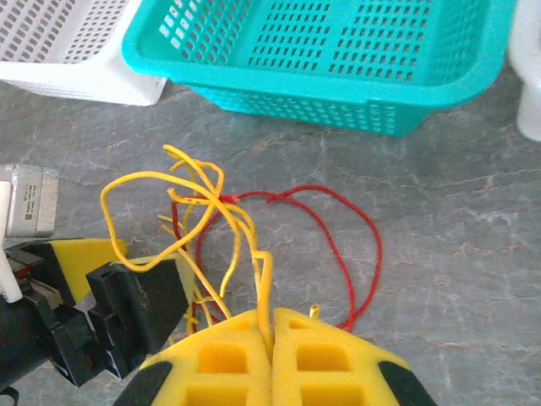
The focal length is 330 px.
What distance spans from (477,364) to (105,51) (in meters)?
0.36

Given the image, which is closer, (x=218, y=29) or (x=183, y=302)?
(x=183, y=302)

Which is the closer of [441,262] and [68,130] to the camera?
[441,262]

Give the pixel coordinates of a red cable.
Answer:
(338, 207)

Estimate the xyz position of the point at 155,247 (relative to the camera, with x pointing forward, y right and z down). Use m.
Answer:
(0.313, -0.112, 0.045)

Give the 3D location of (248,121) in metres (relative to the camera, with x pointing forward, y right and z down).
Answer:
(0.332, -0.026, -0.079)

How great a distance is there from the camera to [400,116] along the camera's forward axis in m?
0.23

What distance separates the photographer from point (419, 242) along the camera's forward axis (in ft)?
0.83

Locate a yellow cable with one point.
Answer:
(264, 279)

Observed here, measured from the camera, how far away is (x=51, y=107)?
423 millimetres

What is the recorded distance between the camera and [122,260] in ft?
0.65

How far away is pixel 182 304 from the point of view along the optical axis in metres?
0.22

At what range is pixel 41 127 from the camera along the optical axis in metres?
0.41

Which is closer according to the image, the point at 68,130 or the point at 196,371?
the point at 196,371

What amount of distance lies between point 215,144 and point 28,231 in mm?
184

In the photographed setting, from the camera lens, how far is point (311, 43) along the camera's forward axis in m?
0.34

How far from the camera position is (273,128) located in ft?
1.05

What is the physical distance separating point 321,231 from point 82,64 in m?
0.24

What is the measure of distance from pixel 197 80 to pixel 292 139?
11.4 centimetres
